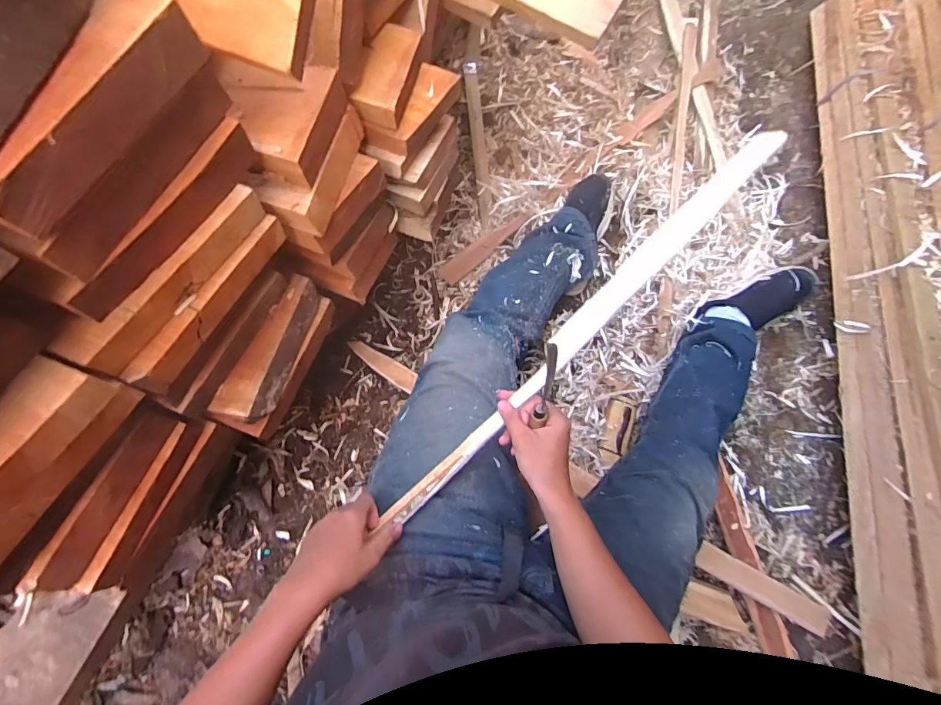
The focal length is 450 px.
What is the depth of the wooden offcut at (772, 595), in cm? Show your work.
Endpoints: (698, 552), (831, 627)
Actual span ≈ 26.4 cm
Apparent span = √((831 − 698)² + (627 − 552)²) = 153 px
Distance from the camera = focal length × actual span / apparent span = 450 × 26.4 / 153 = 77.6 cm
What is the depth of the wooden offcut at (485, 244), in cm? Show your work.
Endpoints: (440, 280), (531, 213)
Actual span ≈ 23.7 cm
Apparent span = √((531 − 440)² + (280 − 213)²) = 113 px
Distance from the camera = focal length × actual span / apparent span = 450 × 23.7 / 113 = 94.4 cm
